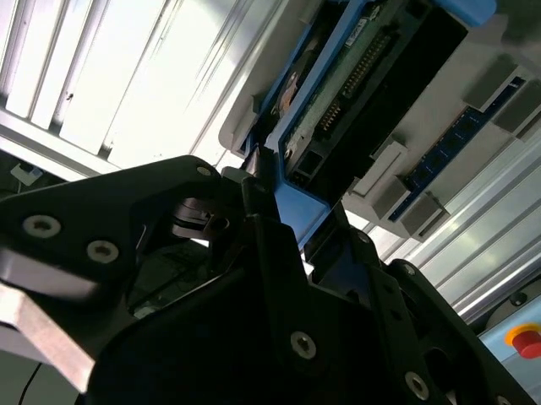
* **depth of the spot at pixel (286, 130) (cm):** 15.3
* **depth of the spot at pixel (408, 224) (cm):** 30.0
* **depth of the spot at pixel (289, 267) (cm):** 8.4
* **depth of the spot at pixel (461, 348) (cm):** 9.5
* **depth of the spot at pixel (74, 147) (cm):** 27.1
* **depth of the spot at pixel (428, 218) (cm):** 28.7
